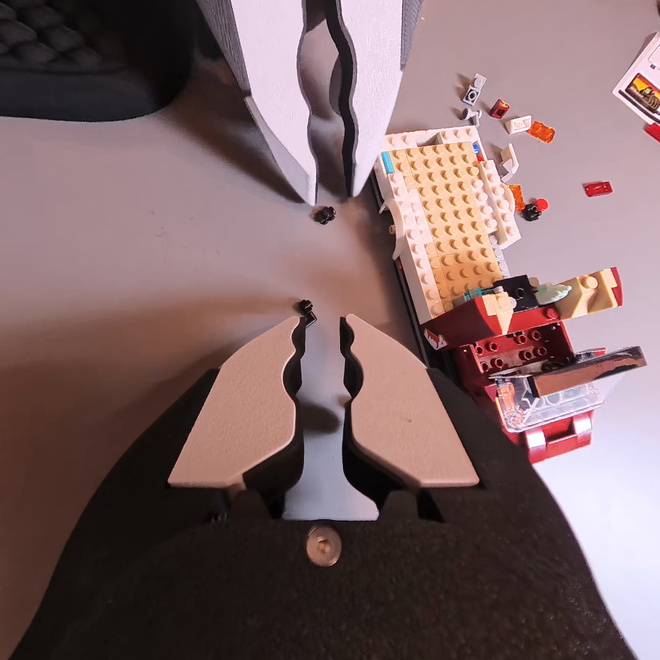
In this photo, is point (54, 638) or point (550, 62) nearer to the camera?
point (54, 638)

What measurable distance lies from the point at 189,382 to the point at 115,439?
0.134ft

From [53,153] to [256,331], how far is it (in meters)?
0.145

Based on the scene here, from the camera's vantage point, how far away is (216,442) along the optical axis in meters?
0.070

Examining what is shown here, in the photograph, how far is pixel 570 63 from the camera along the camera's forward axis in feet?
0.748

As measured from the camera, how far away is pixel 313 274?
0.167 meters

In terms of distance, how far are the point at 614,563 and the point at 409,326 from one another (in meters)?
0.167

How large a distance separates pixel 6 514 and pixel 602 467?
11.71 inches

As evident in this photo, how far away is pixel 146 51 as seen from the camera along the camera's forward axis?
0.521 ft

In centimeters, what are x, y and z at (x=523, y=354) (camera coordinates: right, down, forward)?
(9.3, 1.2, 14.5)

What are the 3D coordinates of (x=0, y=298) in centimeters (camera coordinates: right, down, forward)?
(-15.9, -1.5, 14.0)

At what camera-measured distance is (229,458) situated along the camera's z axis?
6.6 cm

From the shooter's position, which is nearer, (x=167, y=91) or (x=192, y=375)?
(x=192, y=375)

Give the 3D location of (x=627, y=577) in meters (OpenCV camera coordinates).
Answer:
(0.159, 0.132, 0.158)

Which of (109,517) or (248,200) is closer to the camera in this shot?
(109,517)

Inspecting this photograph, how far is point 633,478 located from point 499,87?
0.860 feet

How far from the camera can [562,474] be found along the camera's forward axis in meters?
0.164

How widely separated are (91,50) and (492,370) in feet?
0.838

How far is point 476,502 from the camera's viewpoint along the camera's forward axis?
0.059m

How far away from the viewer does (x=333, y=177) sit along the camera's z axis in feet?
0.593

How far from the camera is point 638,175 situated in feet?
0.708

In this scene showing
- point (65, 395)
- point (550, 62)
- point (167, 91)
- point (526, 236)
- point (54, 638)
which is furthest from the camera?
point (550, 62)

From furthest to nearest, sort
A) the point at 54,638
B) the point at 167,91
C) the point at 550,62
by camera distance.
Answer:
the point at 550,62, the point at 167,91, the point at 54,638
